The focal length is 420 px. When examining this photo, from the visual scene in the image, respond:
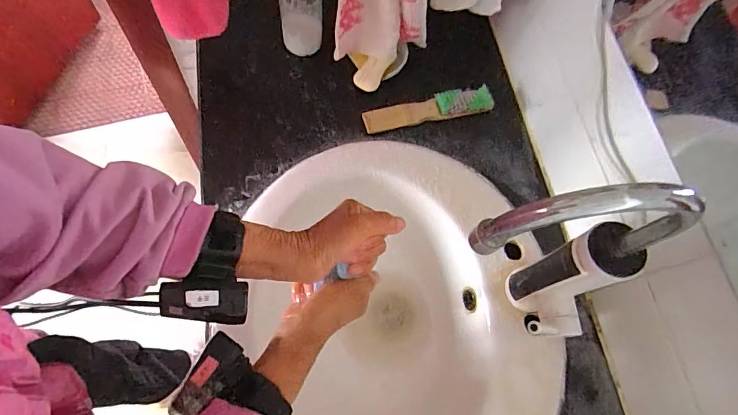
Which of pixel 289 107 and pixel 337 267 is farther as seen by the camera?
pixel 289 107

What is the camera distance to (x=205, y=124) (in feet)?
2.094

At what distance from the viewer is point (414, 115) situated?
0.659m

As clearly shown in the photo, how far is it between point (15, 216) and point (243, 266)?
0.163 m

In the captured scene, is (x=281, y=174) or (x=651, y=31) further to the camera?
(x=651, y=31)

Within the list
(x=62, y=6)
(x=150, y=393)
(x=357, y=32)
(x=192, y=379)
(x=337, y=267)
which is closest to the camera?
(x=192, y=379)

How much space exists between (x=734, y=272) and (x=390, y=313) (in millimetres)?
430

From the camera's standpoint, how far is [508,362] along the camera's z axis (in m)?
0.534

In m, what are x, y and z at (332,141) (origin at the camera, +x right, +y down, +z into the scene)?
(-0.056, -0.100, 0.638)

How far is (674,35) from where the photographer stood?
0.715 meters

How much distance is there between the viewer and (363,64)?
66.6 cm

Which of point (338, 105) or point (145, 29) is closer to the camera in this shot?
point (338, 105)

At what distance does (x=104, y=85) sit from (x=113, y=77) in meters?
0.042

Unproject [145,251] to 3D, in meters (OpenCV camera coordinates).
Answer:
(-0.172, 0.034, 0.326)

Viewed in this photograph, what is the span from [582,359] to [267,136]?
1.763 feet

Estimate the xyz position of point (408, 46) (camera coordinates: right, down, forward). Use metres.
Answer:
(0.062, -0.254, 0.665)

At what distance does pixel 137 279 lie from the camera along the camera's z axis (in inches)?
13.13

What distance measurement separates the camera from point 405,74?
2.217 ft

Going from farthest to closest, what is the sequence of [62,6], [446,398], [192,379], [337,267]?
1. [62,6]
2. [446,398]
3. [337,267]
4. [192,379]

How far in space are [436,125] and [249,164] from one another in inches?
11.43

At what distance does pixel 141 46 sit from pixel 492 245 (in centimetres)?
83.3

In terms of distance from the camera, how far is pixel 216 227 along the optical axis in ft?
1.199

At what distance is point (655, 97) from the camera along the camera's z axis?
71.9 centimetres
